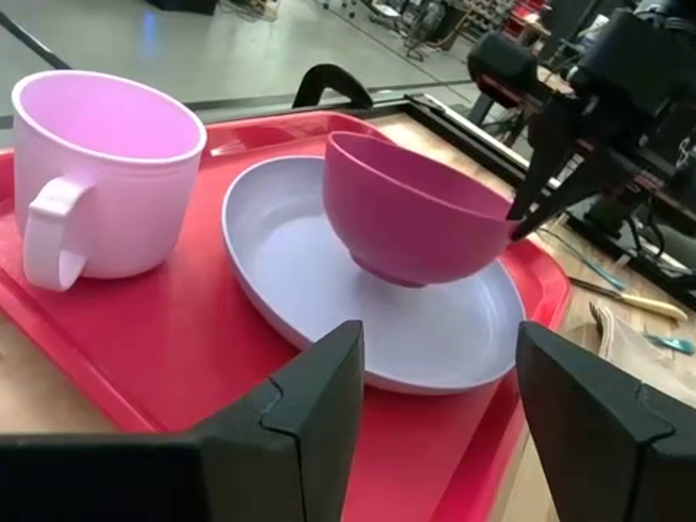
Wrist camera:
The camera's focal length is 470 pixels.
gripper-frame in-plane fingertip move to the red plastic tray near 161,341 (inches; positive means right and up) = [-5.8, -2.9]
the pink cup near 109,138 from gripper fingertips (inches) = 10.7
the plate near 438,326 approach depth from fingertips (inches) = 9.6
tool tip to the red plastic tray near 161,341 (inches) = 8.4
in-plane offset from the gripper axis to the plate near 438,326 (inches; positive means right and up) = [0.6, -4.7]
